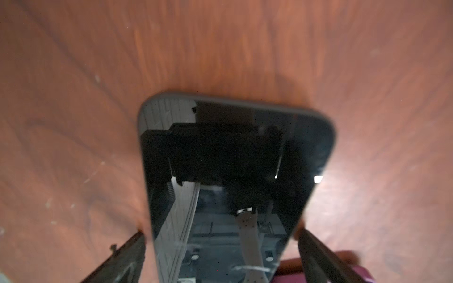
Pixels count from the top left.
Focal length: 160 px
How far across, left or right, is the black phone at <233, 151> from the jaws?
Right by 0.4 cm

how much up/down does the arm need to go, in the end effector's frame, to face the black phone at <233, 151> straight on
Up by 5.4 cm

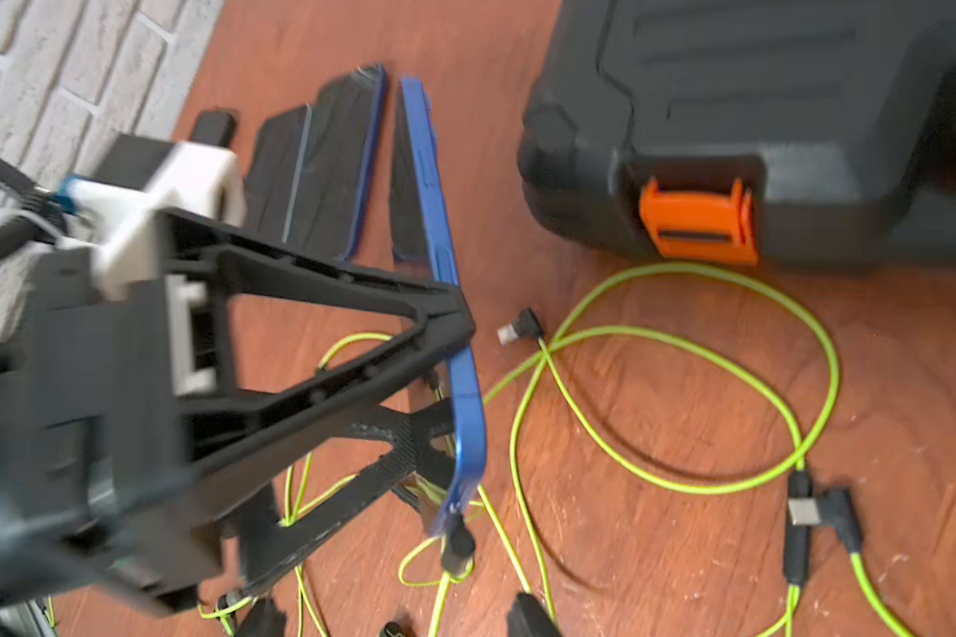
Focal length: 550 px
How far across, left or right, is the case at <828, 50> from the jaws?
Right by 12.7 cm

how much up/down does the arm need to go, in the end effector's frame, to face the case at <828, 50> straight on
Up by 8.1 cm

